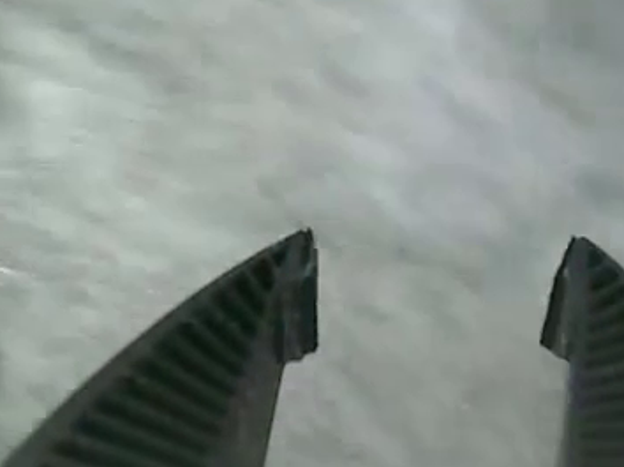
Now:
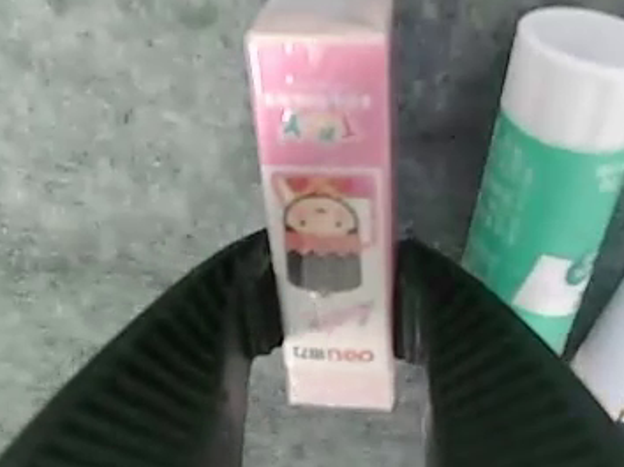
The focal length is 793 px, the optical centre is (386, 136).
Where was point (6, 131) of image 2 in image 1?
[433, 150]
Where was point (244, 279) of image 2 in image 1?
on the gripper
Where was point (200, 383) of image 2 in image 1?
on the gripper
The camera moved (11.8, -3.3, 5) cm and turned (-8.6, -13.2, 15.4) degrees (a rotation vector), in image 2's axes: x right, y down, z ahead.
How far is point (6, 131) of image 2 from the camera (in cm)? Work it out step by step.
In image 1: (433, 150)
Lens distortion: small
Corrected for the turn = (433, 150) rotated by (8.6, 13.2, -15.4) degrees = (607, -10)
Parallax in x = 607 - 6 = 601 px
Pixels from centre = 607 - 386 = 221 px
Depth = (focal length · move right - pixels from centre · move ahead) / parallax = (793 · 11.8 - 221 · 5) / 601 = (9357.4 - 1105) / 601 = 8252.4 / 601 = 13.7 cm
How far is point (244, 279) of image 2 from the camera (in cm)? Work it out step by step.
In image 1: it moves with the camera, so can't triangulate
Estimated depth ≈ 11.7 cm
